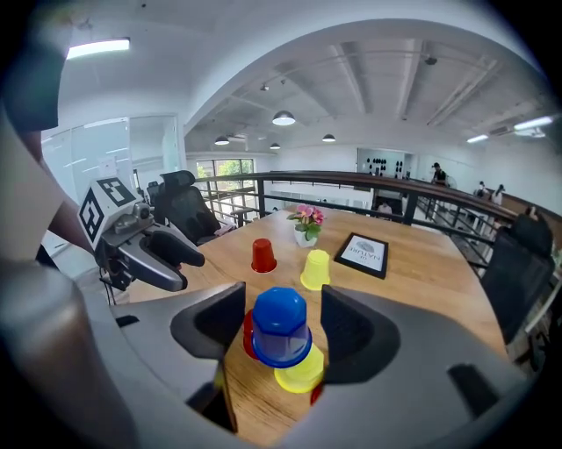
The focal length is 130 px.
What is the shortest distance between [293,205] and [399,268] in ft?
2.35

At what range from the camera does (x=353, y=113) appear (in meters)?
3.85

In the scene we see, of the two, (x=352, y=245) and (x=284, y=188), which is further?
(x=284, y=188)

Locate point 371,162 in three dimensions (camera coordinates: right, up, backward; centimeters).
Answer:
(391.4, 267.2, -506.3)

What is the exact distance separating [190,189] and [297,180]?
1.00 m

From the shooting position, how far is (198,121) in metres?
1.92

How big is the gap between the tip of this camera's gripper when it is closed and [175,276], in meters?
0.12

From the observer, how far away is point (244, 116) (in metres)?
4.12

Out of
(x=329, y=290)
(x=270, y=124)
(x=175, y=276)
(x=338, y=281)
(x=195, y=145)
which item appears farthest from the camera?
(x=270, y=124)

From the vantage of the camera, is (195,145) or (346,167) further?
(346,167)

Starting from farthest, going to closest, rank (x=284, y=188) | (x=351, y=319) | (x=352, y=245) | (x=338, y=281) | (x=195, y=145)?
(x=284, y=188), (x=195, y=145), (x=352, y=245), (x=338, y=281), (x=351, y=319)

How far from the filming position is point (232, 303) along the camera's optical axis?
7.1 cm

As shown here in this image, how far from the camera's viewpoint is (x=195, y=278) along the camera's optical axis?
0.31 m

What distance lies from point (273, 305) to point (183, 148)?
10.486 feet

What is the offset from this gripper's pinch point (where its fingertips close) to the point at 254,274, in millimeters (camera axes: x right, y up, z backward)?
(-73, -88, -233)

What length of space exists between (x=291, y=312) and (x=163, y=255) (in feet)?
0.76

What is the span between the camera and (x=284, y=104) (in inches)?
142.11

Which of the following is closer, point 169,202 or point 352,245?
point 352,245

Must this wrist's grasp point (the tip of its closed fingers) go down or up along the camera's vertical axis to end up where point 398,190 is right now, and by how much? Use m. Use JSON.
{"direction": "up", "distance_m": 0.237}

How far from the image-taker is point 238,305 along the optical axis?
77 mm

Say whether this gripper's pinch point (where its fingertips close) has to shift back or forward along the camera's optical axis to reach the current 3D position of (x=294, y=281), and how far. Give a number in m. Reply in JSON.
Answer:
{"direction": "forward", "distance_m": 0.207}

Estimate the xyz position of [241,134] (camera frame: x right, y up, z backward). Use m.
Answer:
(-1.799, 3.743, -4.945)

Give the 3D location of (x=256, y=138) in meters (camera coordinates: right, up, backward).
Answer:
(-1.247, 3.861, -5.452)

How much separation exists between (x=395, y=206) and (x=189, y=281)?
5.57 m

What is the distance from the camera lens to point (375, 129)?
12.503 feet

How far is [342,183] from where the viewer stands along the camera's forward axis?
0.84 m

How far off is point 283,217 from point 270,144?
6.60 m
